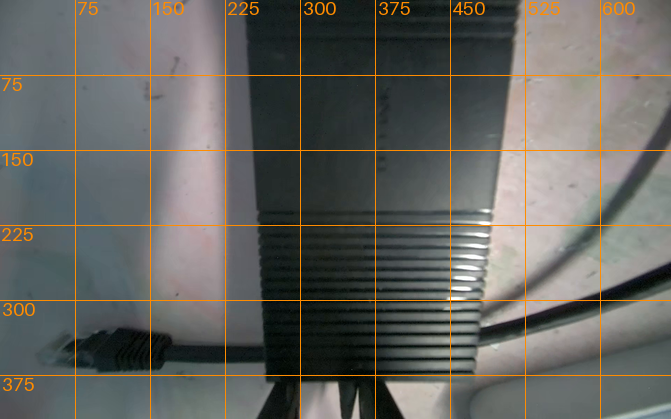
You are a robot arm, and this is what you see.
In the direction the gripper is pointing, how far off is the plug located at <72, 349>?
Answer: 0.6 cm
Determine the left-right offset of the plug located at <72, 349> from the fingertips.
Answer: 10.5 cm left
